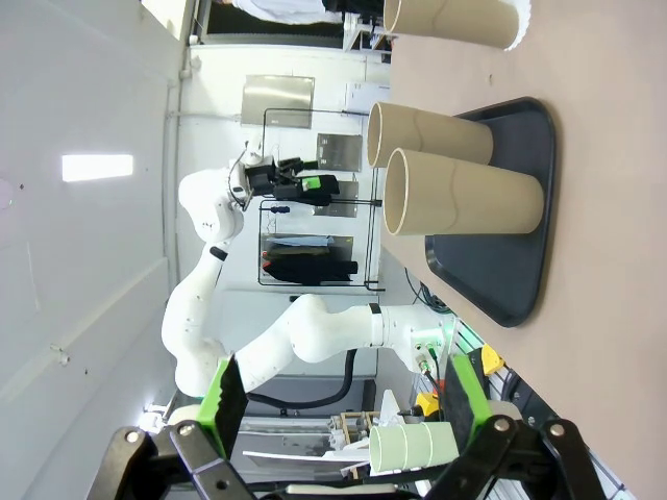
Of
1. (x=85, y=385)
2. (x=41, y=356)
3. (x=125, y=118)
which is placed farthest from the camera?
(x=125, y=118)

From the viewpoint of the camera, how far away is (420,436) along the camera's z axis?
0.600 meters

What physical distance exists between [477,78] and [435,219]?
295mm

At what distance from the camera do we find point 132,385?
3.083 metres

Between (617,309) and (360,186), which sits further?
(360,186)

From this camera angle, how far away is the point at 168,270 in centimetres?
423.2

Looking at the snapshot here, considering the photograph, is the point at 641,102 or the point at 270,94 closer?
the point at 641,102

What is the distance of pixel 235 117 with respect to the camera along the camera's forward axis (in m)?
4.182

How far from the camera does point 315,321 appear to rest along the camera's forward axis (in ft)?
2.849

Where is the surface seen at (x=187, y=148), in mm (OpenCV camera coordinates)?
(-1839, -1342, 4195)

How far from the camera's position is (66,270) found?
2.092 meters

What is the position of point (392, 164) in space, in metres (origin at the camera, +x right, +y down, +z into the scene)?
(0.056, -0.100, 0.386)

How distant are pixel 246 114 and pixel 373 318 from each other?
390.3 cm

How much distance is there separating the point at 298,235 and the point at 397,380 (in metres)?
1.995

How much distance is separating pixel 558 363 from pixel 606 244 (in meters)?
0.127

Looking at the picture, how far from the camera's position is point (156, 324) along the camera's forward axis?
12.462 ft

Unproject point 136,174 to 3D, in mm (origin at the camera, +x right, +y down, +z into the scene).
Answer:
(-1951, -816, 3216)

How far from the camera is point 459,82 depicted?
0.551m

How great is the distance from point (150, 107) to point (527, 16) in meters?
3.935

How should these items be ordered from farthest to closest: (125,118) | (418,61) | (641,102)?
(125,118), (418,61), (641,102)

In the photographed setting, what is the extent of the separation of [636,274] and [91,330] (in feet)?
9.979

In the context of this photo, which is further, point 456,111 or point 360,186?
point 360,186

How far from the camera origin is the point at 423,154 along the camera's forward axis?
0.341 meters
